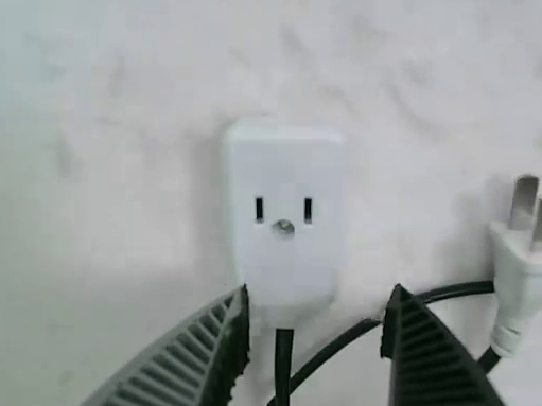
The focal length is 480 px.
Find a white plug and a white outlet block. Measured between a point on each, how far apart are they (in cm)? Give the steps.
White plug: pixel (528, 259), depth ≈ 13.9 cm
White outlet block: pixel (283, 169), depth ≈ 13.3 cm
Offset in the image plane ≈ 7.5 cm
Depth offset = 13.9 - 13.3 = 0.6 cm
Straight-line distance = sqrt(offset in the image plane^2 + depth offset^2) = sqrt(7.5^2 + 0.6^2) = 7.5 cm
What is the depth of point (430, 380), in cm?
9.6
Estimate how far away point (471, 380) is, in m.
0.094
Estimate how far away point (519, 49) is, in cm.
12.3
